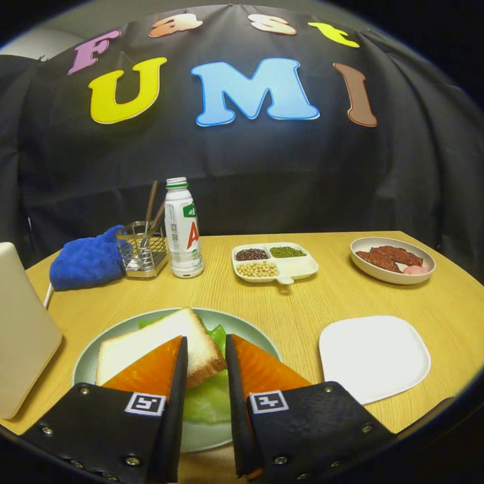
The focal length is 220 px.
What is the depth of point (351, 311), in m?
0.268
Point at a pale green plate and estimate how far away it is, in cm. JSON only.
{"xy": [257, 336], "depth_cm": 22.0}
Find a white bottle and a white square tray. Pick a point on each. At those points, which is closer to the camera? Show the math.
White bottle: at (183, 228), depth ≈ 38.8 cm
White square tray: at (374, 359), depth ≈ 16.2 cm
Depths: 16.2 < 38.8
Closer to the camera: white square tray
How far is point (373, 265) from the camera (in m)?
0.347
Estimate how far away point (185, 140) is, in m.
0.567
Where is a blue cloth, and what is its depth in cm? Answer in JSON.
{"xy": [88, 260], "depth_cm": 40.0}
